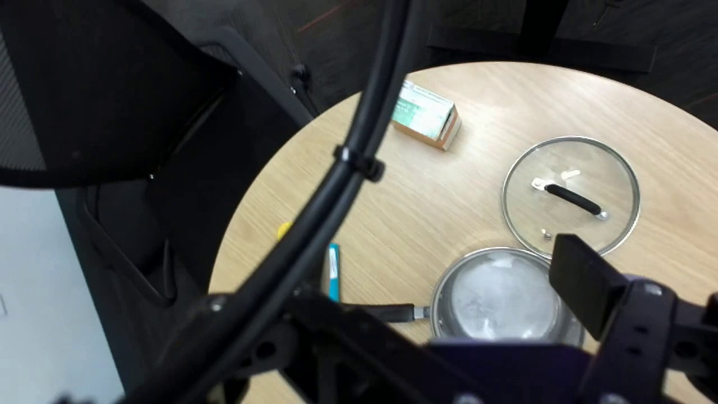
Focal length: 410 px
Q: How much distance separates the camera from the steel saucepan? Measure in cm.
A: 58.1
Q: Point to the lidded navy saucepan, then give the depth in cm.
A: Can't see any lidded navy saucepan
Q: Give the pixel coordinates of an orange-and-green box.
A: (426,115)
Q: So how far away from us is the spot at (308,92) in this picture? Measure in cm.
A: 143.3
